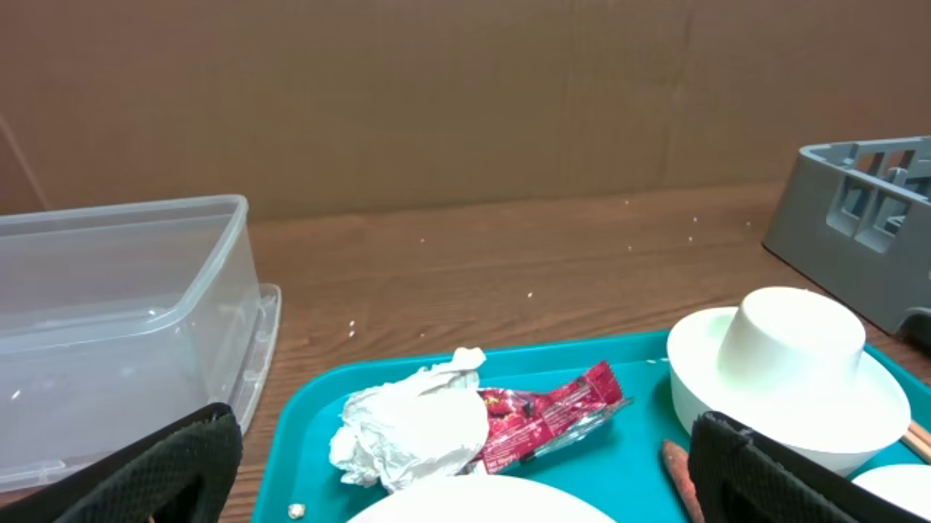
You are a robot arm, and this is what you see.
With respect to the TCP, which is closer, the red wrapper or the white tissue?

white tissue

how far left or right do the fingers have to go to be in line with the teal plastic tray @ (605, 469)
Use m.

right 0.081

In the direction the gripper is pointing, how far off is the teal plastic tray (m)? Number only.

0.120

